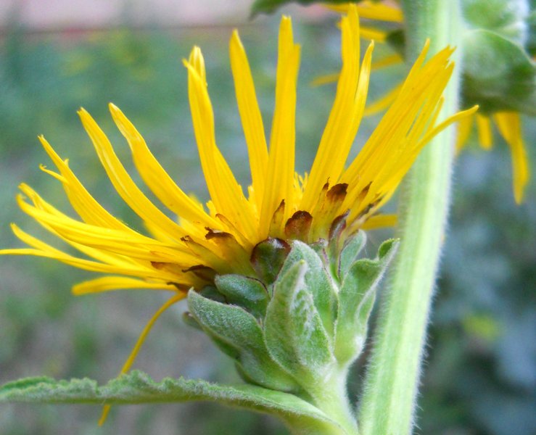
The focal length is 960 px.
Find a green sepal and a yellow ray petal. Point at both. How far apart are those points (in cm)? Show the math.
Green sepal: pixel (359, 301), depth ≈ 13.0 cm
Yellow ray petal: pixel (283, 130), depth ≈ 12.2 cm
Gap across the image ≈ 2.5 cm
Depth gap = 13.0 - 12.2 = 0.8 cm
Straight-line distance = √(gap across the image² + depth gap²) = √(2.5² + 0.8²) = 2.6 cm
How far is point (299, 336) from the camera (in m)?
0.13
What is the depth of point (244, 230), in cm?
13.0
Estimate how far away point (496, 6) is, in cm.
15.2
